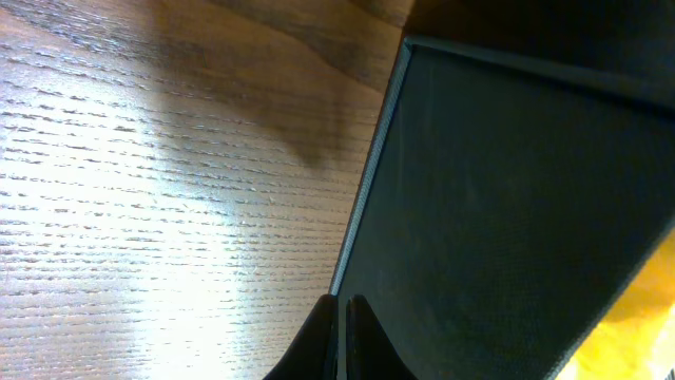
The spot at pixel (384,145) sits 116 mm from the camera.
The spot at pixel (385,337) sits 69 mm from the camera.
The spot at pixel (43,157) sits 88 mm from the camera.
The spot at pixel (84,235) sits 101 mm from the camera.
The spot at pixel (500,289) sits 72 mm from the camera.
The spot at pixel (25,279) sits 102 mm from the camera.
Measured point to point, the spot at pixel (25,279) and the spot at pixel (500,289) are 132 mm apart.
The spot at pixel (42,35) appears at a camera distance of 76 mm.
